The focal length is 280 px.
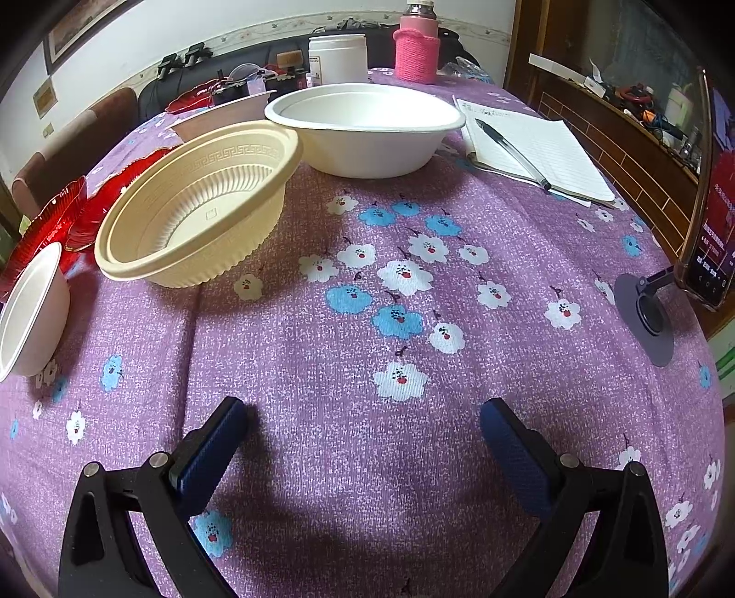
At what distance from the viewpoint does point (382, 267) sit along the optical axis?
15.1 centimetres

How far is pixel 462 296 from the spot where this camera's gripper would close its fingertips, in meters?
0.071

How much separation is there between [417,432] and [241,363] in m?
0.085

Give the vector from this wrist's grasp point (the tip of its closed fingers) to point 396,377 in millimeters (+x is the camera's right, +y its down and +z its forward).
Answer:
(14, -10, -9)

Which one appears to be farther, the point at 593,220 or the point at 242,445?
the point at 593,220

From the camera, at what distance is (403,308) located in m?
0.138

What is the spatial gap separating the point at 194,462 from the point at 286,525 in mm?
49

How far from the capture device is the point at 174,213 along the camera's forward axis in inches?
6.87

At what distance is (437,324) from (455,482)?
0.073m

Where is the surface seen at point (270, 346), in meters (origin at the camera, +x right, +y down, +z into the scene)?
(-0.043, 0.014, 0.128)

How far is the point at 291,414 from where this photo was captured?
4.41 inches

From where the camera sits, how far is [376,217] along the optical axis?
0.561ft

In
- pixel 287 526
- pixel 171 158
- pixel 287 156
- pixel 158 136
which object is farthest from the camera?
pixel 158 136

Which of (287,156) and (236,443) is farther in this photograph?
(287,156)

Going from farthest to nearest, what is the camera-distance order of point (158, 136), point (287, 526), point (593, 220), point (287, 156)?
point (158, 136)
point (593, 220)
point (287, 156)
point (287, 526)

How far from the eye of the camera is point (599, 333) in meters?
0.120

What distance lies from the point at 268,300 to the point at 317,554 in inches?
4.83

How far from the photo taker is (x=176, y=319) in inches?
5.36

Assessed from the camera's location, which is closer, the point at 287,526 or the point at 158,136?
the point at 287,526

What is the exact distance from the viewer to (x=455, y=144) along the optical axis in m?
0.232

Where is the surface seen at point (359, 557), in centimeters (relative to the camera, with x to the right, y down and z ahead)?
(-0.1, 9.4, 8.0)

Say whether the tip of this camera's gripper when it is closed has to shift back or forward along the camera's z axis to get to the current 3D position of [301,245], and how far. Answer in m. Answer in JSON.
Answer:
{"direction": "forward", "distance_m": 0.030}

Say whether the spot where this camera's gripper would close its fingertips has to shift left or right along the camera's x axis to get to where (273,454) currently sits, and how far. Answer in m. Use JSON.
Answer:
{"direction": "left", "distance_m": 0.038}

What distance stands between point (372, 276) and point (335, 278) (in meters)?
0.020

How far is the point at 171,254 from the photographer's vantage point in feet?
0.311

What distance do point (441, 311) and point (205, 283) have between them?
0.440 feet

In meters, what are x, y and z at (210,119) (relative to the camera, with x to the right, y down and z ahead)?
(-0.145, -0.188, 0.190)
